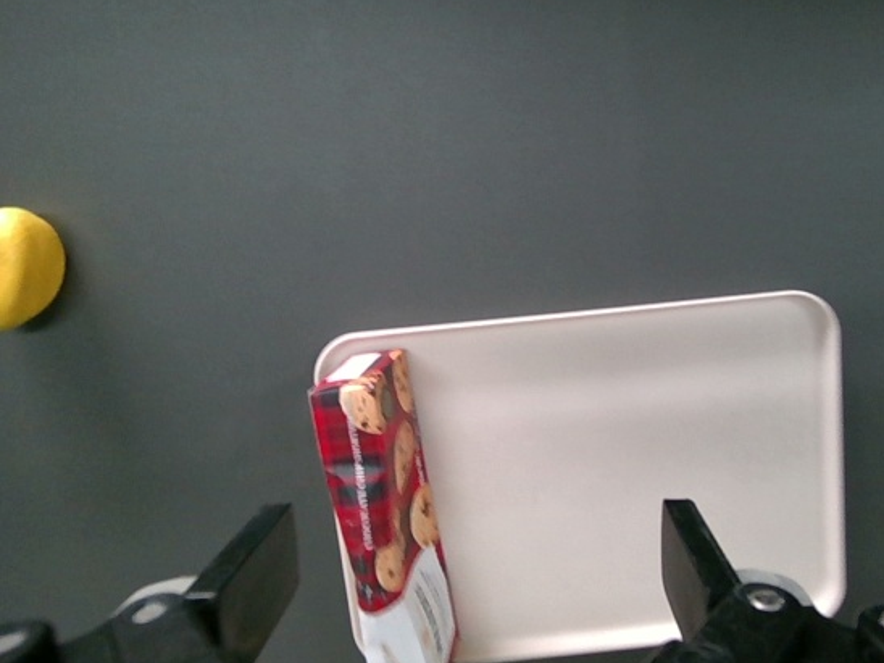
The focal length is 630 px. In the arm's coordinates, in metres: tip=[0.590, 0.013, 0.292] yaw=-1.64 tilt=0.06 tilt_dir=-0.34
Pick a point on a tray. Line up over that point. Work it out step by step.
Tray: pixel (565, 423)
Going straight down, the gripper lands at: (496, 330)
Error right in the picture ~ 0.051 m
Error up in the picture ~ -0.071 m
Picture right, in the arm's axes = (cos(yaw), sin(yaw)) = (cos(-1.64), sin(-1.64)) = (-0.069, -0.998)
Picture up, in the arm's axes = (-sin(yaw), cos(yaw)) = (0.998, -0.069)
Move = error right * picture right + error up * picture up = 0.051 * (-0.069, -0.998) + (-0.071) * (0.998, -0.069) = (-0.074, -0.046) m
Target = tip + move = (0.590, 0.013) + (-0.074, -0.046) = (0.516, -0.033) m
Length of the move = sqrt((-0.074)**2 + (-0.046)**2) = 0.087 m
Lined up to begin with (within 0.02 m)? 0.087 >= 0.02, so no
